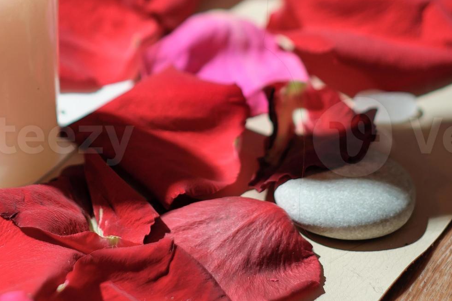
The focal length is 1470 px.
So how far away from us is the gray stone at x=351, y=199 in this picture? Maybe 0.397 metres.
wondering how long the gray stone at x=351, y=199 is That's around 0.037 metres.
